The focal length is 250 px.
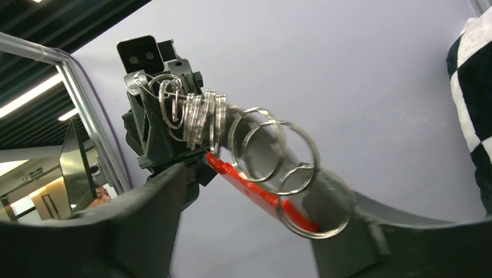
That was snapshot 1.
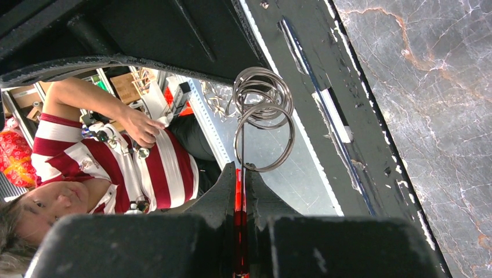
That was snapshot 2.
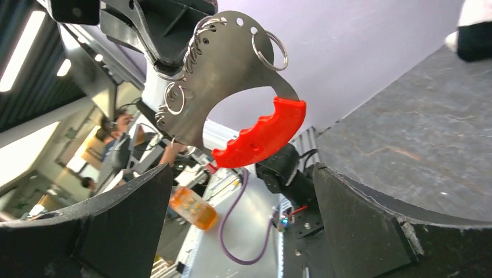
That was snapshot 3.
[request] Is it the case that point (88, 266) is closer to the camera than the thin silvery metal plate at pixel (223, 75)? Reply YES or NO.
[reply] YES
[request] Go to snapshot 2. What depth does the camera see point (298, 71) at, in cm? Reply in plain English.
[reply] The z-distance from the camera to point (298, 71) is 31.4 centimeters.
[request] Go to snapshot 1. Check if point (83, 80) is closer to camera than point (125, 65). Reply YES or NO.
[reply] NO
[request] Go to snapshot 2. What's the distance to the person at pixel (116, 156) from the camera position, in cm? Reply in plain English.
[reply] The estimated depth of the person at pixel (116, 156) from the camera is 80.0 centimeters.
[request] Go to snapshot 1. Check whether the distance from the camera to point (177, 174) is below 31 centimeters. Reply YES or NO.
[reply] YES
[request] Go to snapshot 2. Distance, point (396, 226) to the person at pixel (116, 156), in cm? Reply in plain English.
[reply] The distance separating point (396, 226) and the person at pixel (116, 156) is roughly 88.2 centimeters.
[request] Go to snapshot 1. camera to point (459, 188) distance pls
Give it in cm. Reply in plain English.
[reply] The camera sees point (459, 188) at a depth of 59.8 centimeters.
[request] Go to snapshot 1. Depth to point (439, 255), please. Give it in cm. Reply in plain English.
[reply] The distance between the lens and point (439, 255) is 4.9 centimeters.
